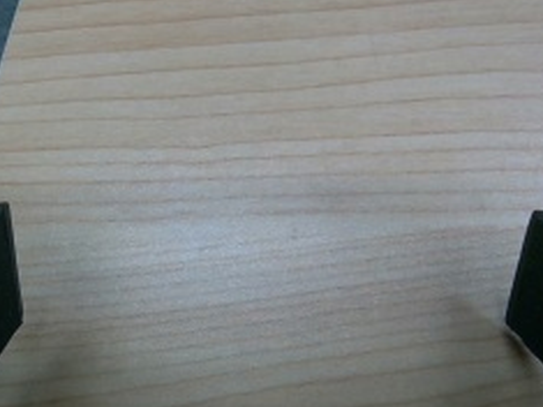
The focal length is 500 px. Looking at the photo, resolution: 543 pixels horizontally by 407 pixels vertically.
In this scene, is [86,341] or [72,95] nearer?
[86,341]

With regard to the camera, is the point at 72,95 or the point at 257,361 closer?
the point at 257,361

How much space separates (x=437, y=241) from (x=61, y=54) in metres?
0.113

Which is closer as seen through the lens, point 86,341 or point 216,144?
point 86,341

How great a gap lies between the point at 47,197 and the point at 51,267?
1.9 centimetres

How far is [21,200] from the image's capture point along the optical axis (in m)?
0.118

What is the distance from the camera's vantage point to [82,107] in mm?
131

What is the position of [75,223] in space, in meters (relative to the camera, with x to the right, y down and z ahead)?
(-0.046, 0.005, 0.114)

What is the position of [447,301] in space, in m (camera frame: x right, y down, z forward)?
(0.035, 0.020, 0.105)

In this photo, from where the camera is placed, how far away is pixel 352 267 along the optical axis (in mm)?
109

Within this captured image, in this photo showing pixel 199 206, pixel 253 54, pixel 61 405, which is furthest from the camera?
pixel 253 54

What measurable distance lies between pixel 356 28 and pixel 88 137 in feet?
0.259

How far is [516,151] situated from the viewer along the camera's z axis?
0.122 meters

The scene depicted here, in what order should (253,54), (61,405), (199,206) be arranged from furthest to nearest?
(253,54) > (199,206) > (61,405)

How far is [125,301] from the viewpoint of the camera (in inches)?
4.15

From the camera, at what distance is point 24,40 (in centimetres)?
14.4

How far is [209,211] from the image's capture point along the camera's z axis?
0.379 ft

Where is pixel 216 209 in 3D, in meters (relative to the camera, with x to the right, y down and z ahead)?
(-0.013, 0.001, 0.116)

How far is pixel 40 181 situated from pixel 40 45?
1.93 inches

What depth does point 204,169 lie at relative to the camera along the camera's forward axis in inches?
4.76

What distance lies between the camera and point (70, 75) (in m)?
0.137

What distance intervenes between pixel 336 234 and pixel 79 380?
0.203 ft

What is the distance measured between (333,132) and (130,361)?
71 millimetres
